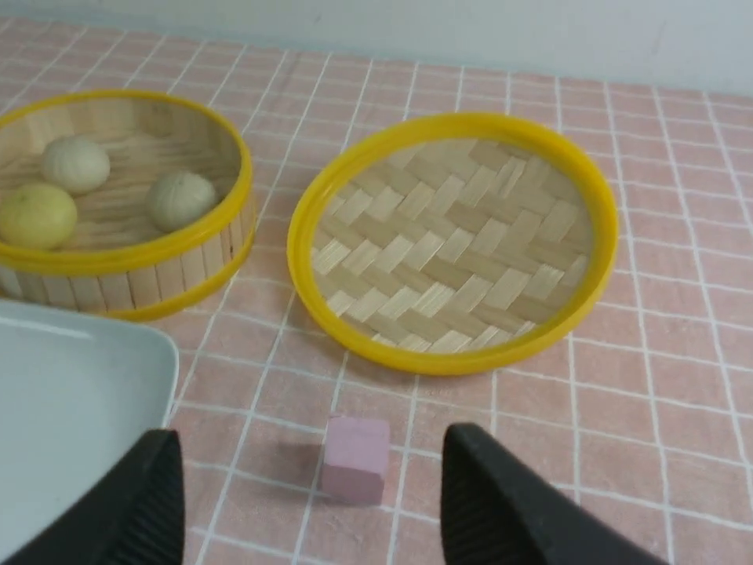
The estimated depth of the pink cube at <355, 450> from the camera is 15.2 in.
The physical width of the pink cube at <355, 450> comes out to 1.4 in.
